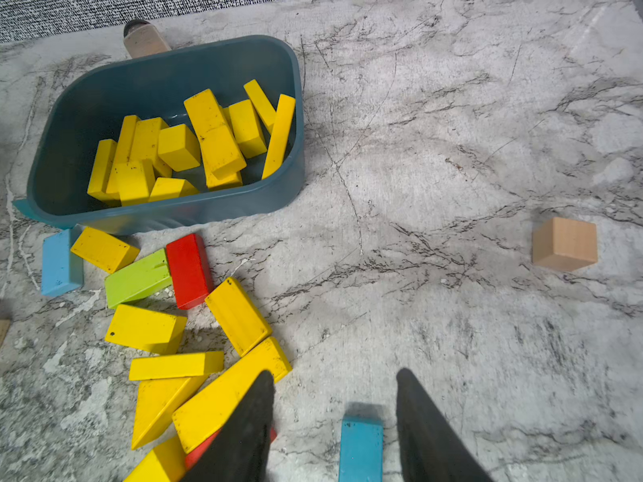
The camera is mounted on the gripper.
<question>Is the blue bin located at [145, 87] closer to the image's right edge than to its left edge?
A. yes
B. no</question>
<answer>B</answer>
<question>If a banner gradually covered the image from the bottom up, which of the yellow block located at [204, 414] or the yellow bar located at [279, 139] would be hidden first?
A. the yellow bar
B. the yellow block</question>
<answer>B</answer>
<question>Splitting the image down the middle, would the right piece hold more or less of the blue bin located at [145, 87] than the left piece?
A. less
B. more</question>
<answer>A</answer>
